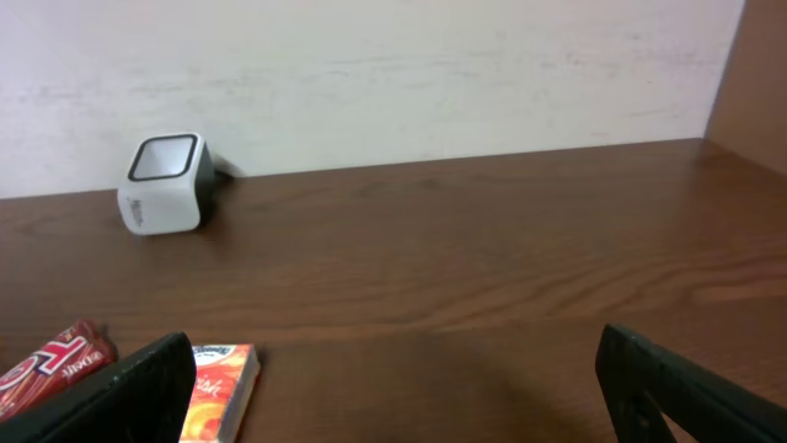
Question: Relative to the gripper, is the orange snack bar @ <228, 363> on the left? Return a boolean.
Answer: true

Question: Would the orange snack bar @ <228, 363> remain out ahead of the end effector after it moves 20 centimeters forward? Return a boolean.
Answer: false

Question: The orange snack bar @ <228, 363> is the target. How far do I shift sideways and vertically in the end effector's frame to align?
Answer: 11.0 centimeters to the left; 12.8 centimeters down

